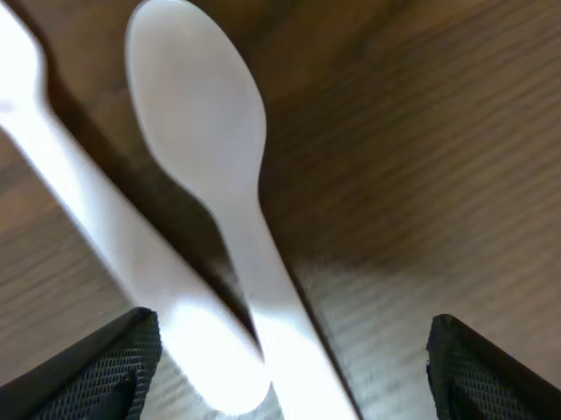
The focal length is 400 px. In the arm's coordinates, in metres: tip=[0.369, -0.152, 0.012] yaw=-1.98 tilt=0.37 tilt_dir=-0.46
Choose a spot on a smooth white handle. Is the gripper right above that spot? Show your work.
Smooth white handle: at (208, 344)
Spot straight below the gripper: (289, 309)
Gap right in the picture ~ -0.024 m
Gap up in the picture ~ -0.010 m
Picture right, in the arm's axes = (cos(yaw), sin(yaw)) = (cos(-1.98), sin(-1.98)) = (-0.398, -0.917)
Picture up, in the arm's axes = (-sin(yaw), cos(yaw)) = (0.917, -0.398)
Move = gap right * picture right + gap up * picture up = -0.024 * (-0.398, -0.917) + (-0.010) * (0.917, -0.398) = (0.000, 0.026) m
Target = tip + move = (0.369, -0.152) + (0.000, 0.026) = (0.369, -0.126) m
Distance to move = sqrt(0.000**2 + 0.026**2) = 0.026 m
Lined up (within 0.02 m)? 0.026 >= 0.02, so no
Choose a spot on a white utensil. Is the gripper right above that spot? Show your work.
White utensil: at (197, 100)
Spot straight below the gripper: (289, 309)
Gap right in the picture ~ -0.026 m
Gap up in the picture ~ 0.061 m
Picture right, in the arm's axes = (cos(yaw), sin(yaw)) = (cos(-1.98), sin(-1.98)) = (-0.398, -0.917)
Picture up, in the arm's axes = (-sin(yaw), cos(yaw)) = (0.917, -0.398)
Move = gap right * picture right + gap up * picture up = -0.026 * (-0.398, -0.917) + 0.061 * (0.917, -0.398) = (0.066, 0.000) m
Target = tip + move = (0.369, -0.152) + (0.066, 0.000) = (0.435, -0.152) m
Distance to move = sqrt(0.066**2 + 0.000**2) = 0.066 m
Lined up (within 0.02 m)? 0.066 >= 0.02, so no
